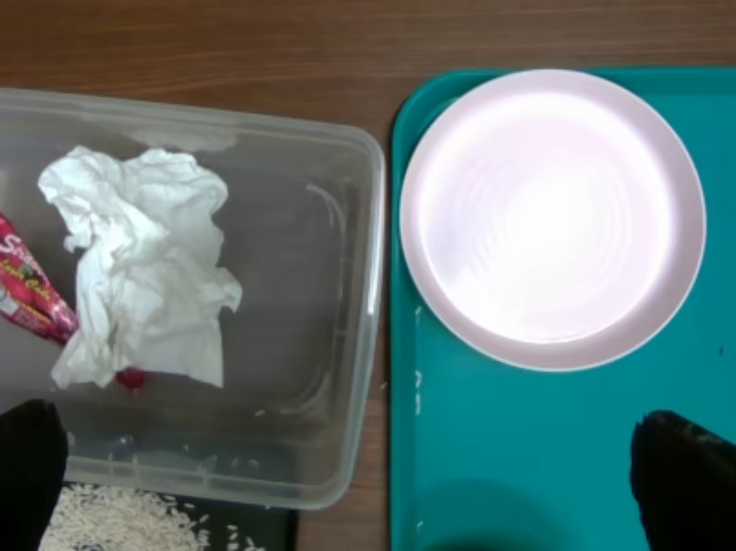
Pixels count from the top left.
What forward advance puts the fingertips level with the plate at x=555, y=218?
To be level with the plate, the gripper must still advance 27.6cm.

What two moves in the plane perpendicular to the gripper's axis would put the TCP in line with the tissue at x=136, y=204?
To center the tissue at x=136, y=204 on the tool axis, the gripper moves 12.6cm left and 7.1cm down.

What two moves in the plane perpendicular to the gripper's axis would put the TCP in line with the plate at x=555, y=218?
The in-plane displacement from the gripper axis to the plate at x=555, y=218 amounts to 13.2cm right and 9.4cm down.

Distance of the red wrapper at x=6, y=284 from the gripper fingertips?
The red wrapper at x=6, y=284 is located 32.8cm from the end effector's fingertips.

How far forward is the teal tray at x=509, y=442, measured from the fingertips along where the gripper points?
In the gripper's forward direction, the gap from the tips to the teal tray measures 20.4cm.

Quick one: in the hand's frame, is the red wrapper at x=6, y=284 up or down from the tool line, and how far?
The up/down offset of the red wrapper at x=6, y=284 from the tool axis, in the tool frame, is 11.6cm down.

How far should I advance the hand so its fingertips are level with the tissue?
Moving straight along its axis, the tool tip reaches the level of the tissue after 24.7cm.

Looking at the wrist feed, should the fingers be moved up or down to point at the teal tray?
As shown by the wrist cam, the gripper reaches the teal tray in aim by moving down.

